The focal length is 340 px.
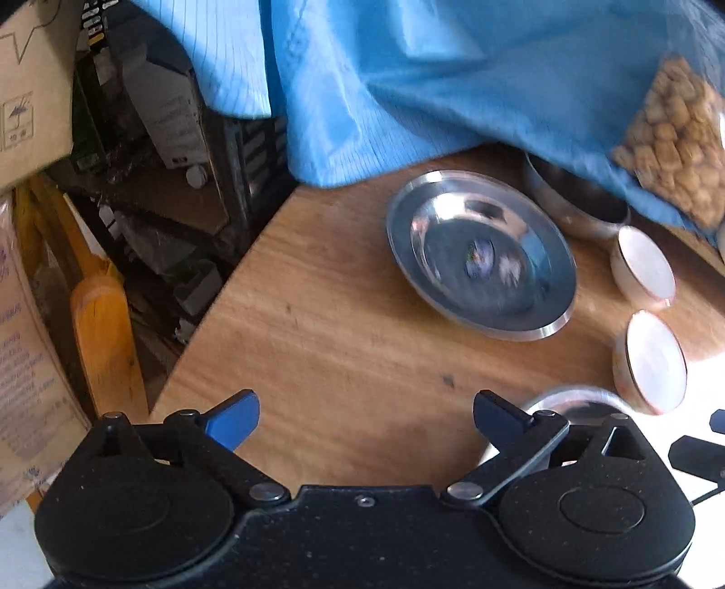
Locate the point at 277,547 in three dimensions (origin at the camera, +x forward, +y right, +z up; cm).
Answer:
(4.5, -1.5, -3.9)

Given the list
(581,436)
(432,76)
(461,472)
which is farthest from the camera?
(432,76)

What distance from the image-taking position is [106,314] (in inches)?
7.97

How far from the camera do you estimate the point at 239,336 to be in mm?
232

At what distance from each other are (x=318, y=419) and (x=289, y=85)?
21.9 cm

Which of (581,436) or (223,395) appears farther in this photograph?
(223,395)

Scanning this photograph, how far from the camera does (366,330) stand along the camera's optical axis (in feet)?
0.791

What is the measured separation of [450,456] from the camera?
20.3cm

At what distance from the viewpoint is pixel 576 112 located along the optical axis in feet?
0.850

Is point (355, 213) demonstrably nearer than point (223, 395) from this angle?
No

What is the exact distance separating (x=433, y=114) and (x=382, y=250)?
0.487 feet

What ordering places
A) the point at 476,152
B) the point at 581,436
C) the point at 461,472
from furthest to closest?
the point at 476,152 > the point at 461,472 > the point at 581,436

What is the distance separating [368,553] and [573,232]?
1.018 ft

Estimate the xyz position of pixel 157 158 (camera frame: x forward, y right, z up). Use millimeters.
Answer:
(368, -290, 214)

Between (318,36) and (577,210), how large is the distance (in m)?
0.243

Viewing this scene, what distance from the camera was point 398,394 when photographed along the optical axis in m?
0.222

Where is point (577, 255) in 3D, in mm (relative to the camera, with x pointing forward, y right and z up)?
(285, 208, 57)

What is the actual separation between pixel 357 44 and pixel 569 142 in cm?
21.8

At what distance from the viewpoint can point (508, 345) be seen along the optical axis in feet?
0.793

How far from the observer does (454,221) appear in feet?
0.933

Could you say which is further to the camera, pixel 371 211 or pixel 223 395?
pixel 371 211

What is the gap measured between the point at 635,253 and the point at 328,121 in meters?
0.329

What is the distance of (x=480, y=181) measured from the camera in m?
0.281
